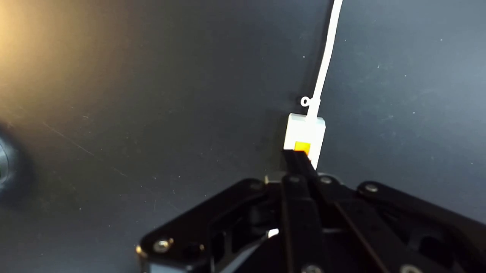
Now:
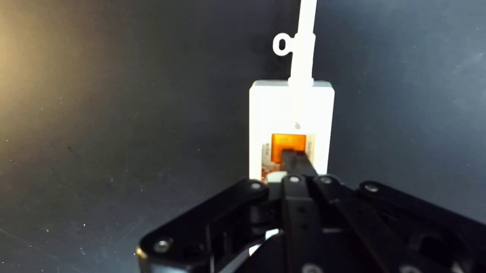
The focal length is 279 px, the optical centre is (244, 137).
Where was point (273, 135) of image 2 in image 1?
[295, 142]
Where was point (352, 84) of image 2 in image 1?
[334, 120]
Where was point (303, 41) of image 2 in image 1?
[315, 102]
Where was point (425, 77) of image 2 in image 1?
[368, 122]
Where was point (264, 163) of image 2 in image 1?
hidden
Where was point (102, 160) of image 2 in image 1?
[198, 142]
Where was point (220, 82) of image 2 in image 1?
[271, 111]
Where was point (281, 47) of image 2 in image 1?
[304, 102]
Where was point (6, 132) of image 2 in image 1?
[145, 121]
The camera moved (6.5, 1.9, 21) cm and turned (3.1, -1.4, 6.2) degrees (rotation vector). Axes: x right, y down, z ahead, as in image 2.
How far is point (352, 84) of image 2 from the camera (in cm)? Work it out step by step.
In image 1: (334, 120)
Lens distortion: small
Without the rotation = (334, 120) rotated by (-3.1, 1.4, -6.2) degrees = (340, 125)
Shift in y = 125 − 84 = 41 px
Pixels from centre = 125 − 137 = -12 px
Depth = (focal length × move down − pixels from centre × move ahead) / shift = (279 × 1.9 − (-12) × 21) / 41 = (530.1 − (-252)) / 41 = 782.1 / 41 = 19.1 cm
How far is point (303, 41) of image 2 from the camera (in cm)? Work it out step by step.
In image 1: (315, 102)
Lens distortion: small
Without the rotation = (315, 102) rotated by (-3.1, 1.4, -6.2) degrees = (318, 109)
Shift in y = 109 − 41 = 68 px
Pixels from centre = 109 − 137 = -28 px
Depth = (focal length × move down − pixels from centre × move ahead) / shift = (279 × 1.9 − (-28) × 21) / 68 = (530.1 − (-588)) / 68 = 1118.1 / 68 = 16.4 cm
